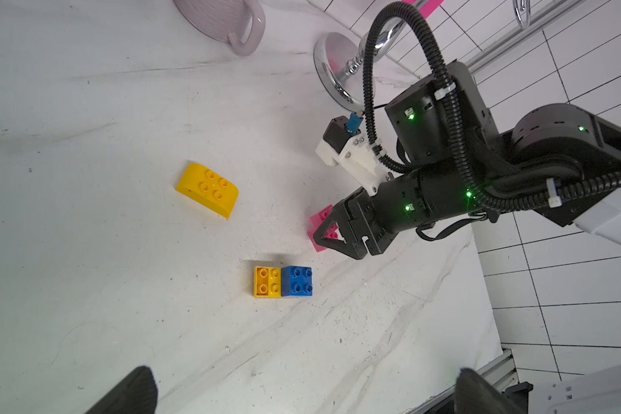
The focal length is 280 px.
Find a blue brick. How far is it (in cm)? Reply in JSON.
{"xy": [298, 275], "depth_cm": 32.3}
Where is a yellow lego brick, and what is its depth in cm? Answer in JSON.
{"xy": [200, 185], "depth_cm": 29.8}
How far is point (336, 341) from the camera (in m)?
0.383
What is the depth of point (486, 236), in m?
0.759
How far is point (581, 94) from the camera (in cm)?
63.6
